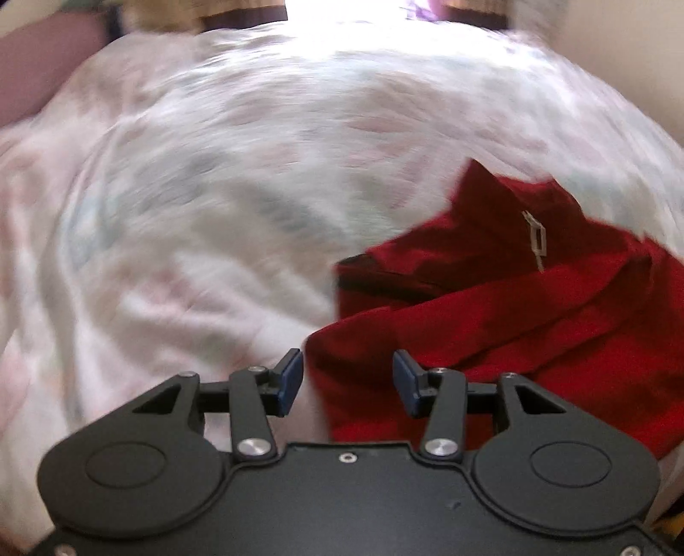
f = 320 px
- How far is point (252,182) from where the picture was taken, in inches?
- 13.6 inches
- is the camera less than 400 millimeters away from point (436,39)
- nope
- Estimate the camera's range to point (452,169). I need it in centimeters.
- 34.6 centimeters
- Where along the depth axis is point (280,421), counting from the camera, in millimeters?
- 187 millimeters
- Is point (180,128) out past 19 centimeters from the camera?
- yep
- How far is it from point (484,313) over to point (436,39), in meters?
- 1.031 meters
